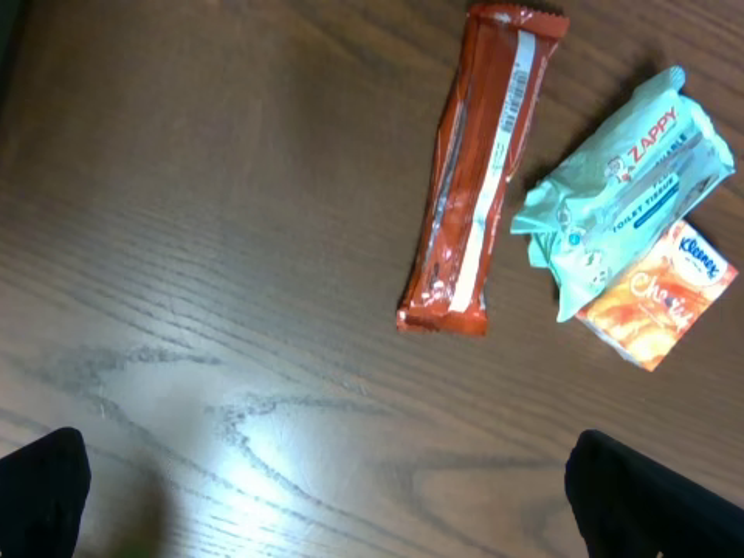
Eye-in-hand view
Operator: If the camera image is displayed rotated a half-turn, which side, left or right, would the glossy red snack packet at (x=513, y=33) be on relative to the teal pack?
Robot: right
Operator: If the image's left-right axis were reversed, which side of the teal pack would the glossy red snack packet at (x=513, y=33) be on: left or right?
Robot: right
Operator: Which is safer from a crop that removes the bottom part of the photo, the glossy red snack packet at (x=513, y=33) or the teal pack?
Robot: the glossy red snack packet
